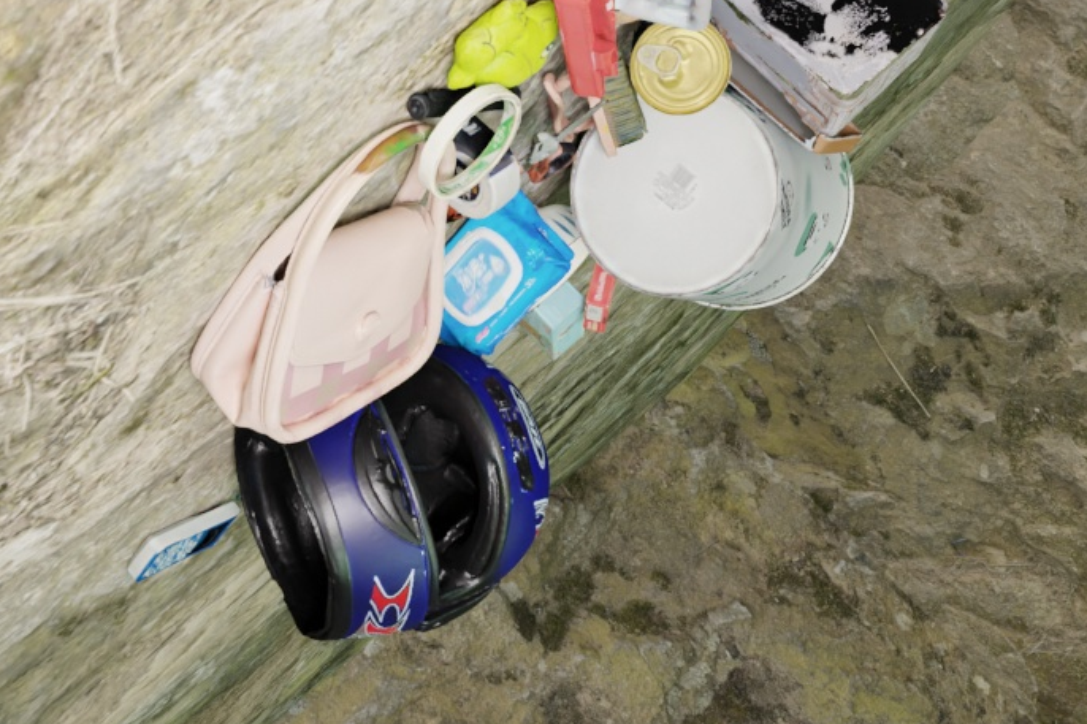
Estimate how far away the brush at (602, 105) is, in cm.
115.5
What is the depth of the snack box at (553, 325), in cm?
160.1
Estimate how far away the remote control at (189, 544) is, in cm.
131.8
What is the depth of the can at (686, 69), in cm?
114.0
